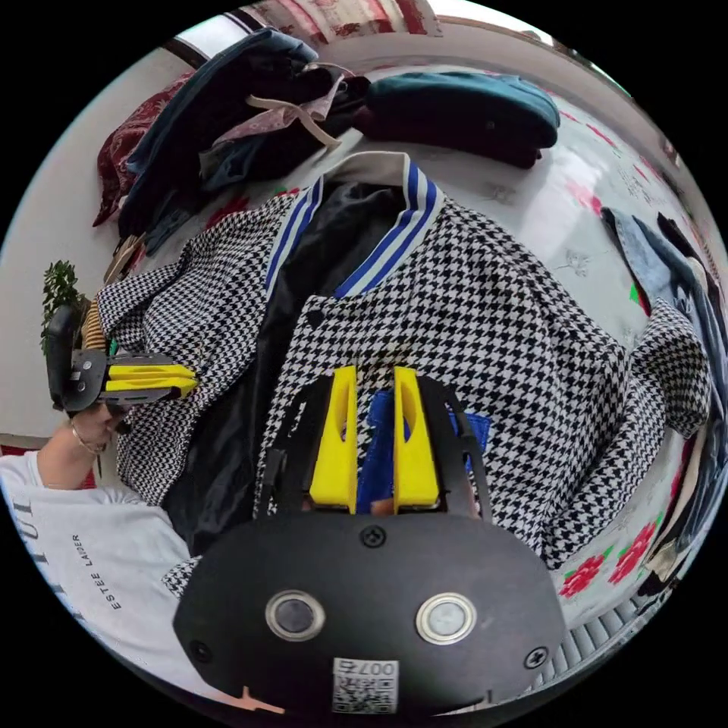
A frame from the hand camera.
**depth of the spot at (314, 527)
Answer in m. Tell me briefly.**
0.045 m, roughly.

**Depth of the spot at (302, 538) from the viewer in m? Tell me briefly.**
0.043 m from the camera.

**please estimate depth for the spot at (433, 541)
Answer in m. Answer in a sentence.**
I'd say 0.042 m.

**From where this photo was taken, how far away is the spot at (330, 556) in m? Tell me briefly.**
Maybe 0.039 m.

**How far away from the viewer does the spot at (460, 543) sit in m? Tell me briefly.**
Close to 0.040 m.

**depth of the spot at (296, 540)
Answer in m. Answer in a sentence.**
It's 0.042 m away.

